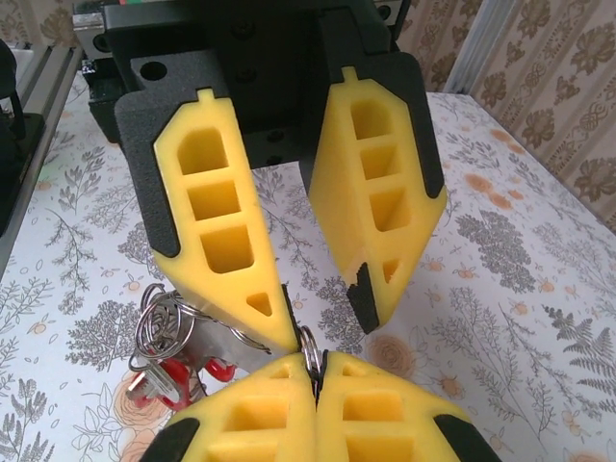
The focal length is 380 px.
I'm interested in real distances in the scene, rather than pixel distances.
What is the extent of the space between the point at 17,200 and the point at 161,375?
0.319m

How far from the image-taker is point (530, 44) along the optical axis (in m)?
0.667

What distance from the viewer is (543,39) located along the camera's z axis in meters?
0.644

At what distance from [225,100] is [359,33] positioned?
0.040 m

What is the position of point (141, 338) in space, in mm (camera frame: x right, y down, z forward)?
(-68, 43, 149)

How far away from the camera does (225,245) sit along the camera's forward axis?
0.302 feet

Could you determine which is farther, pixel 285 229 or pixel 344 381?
pixel 285 229

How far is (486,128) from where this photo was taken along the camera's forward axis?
667 millimetres

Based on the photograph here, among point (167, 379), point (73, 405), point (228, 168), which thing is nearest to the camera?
point (228, 168)

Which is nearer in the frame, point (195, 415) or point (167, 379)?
point (195, 415)

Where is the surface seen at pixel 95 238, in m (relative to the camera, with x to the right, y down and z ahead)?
(-0.202, 0.007, 0.351)

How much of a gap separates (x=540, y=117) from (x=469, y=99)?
0.461ft

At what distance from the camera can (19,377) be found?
0.258m

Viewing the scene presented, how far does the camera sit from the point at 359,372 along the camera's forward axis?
0.263ft

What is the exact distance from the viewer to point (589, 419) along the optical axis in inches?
12.36

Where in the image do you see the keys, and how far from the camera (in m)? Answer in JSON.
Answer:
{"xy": [168, 370], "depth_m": 0.158}

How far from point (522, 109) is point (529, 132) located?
49mm

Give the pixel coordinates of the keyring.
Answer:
[310,348]

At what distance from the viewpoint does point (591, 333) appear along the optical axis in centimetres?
38.0
